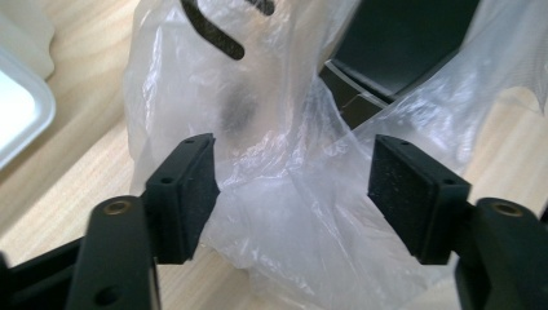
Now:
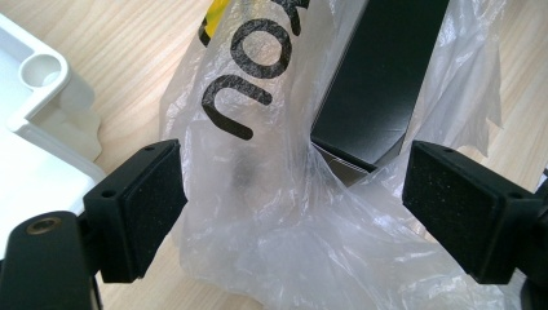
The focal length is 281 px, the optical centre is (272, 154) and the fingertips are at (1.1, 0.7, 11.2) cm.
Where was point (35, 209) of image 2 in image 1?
out of view
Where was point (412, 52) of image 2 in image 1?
out of view
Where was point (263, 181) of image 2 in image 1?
[250, 117]
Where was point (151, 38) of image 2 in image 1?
out of view
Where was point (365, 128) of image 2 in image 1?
[395, 55]
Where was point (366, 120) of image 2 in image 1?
[397, 45]
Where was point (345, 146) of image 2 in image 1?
[370, 75]
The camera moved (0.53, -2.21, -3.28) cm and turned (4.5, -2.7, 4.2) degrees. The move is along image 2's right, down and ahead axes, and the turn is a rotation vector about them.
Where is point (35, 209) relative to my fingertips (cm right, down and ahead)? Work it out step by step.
In image 1: out of view, so can't triangulate
Estimated depth: about 17.4 cm
Right of the camera: about -14.9 cm
Down from the camera: about 3.5 cm
From the fingertips = (right, down, depth) - fingertips = (-14.9, 3.5, 17.4) - (1.1, 0.7, 11.2) = (-16.0, 2.8, 6.2) cm
Between the fingers? no
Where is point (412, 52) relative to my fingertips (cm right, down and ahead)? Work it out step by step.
In image 1: out of view, so can't triangulate
Estimated depth: about 16.7 cm
Right of the camera: about 8.4 cm
Down from the camera: about -6.2 cm
From the fingertips = (right, down, depth) - fingertips = (8.4, -6.2, 16.7) - (1.1, 0.7, 11.2) = (7.3, -6.9, 5.5) cm
Between the fingers? no
